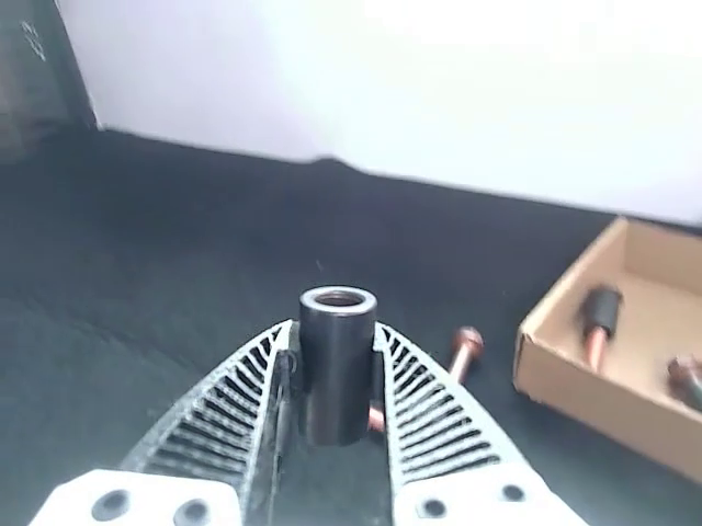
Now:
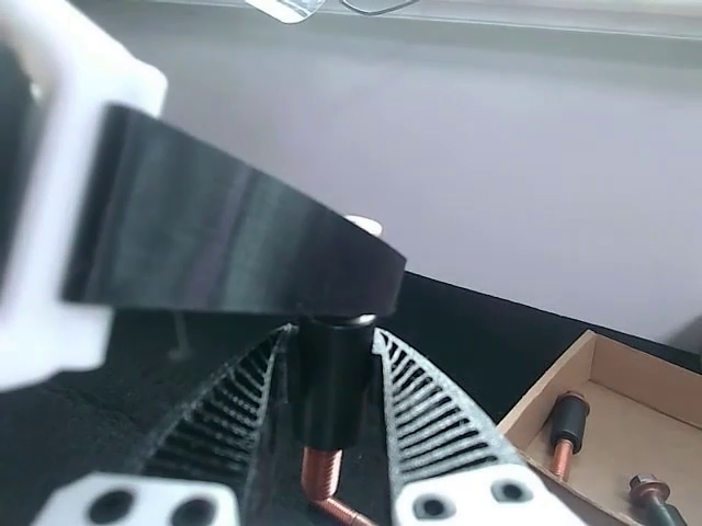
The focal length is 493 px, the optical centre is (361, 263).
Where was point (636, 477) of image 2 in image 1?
[675, 361]
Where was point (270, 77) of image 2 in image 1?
out of view
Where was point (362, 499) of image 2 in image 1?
hidden
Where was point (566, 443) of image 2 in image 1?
[599, 333]
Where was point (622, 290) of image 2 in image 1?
[656, 174]
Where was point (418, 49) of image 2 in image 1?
out of view
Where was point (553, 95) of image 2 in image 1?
out of view
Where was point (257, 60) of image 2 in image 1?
out of view
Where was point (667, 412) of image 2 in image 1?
out of view
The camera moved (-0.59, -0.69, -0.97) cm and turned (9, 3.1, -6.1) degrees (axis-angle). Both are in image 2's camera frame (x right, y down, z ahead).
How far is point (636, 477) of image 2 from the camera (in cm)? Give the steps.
Same point in image 1: (675, 361)
Lens distortion: small
With the camera's turn undone = (675, 361) rotated by (-9, -3.1, 6.1) degrees = (637, 473)
Parallax in y = 473 - 477 = -4 px, too small to triangulate
Estimated depth ≈ 27.8 cm
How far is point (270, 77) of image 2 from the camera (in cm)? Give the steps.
Same point in image 1: out of view, so can't triangulate
Estimated depth ≈ 54.1 cm
